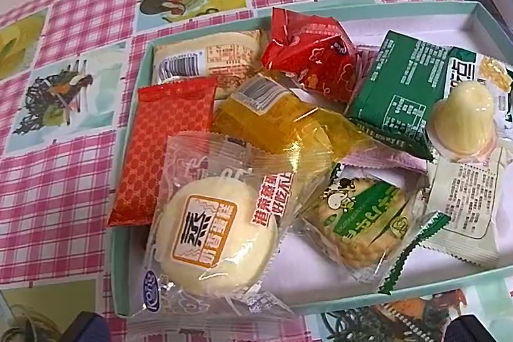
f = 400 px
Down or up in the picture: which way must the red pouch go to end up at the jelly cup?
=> down
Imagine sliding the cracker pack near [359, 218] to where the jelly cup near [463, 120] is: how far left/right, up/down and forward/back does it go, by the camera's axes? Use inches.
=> 2.4 right, 2.1 up, 0.1 back
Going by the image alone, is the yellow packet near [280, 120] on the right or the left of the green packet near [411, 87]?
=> left
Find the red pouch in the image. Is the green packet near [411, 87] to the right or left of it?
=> right
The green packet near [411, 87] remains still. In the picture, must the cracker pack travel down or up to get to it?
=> up
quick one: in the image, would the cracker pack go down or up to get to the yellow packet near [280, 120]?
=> up
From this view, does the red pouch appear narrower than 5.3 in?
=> yes
